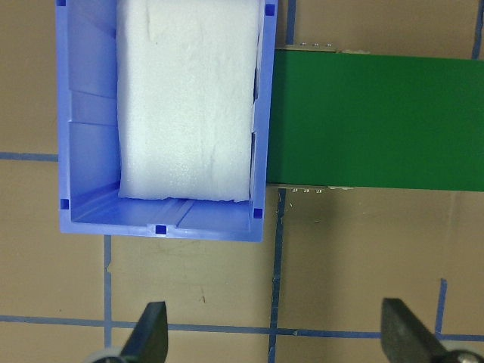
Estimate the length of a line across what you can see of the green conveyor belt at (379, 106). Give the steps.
Real span ≈ 14.5 cm
Endpoints: (375, 186), (382, 56)
Apparent span = √((382 − 375)² + (186 − 56)²) = 130 px
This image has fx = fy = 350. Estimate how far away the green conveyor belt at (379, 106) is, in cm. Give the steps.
Distance = focal length × real span / apparent span = 350 × 14.5 / 130 = 39.0 cm
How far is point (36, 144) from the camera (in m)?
0.473
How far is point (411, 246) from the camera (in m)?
0.492
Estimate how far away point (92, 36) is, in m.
0.373
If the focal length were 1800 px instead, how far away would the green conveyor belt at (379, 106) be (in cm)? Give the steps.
Distance = focal length × real span / apparent span = 1800 × 14.5 / 130 = 200.8 cm
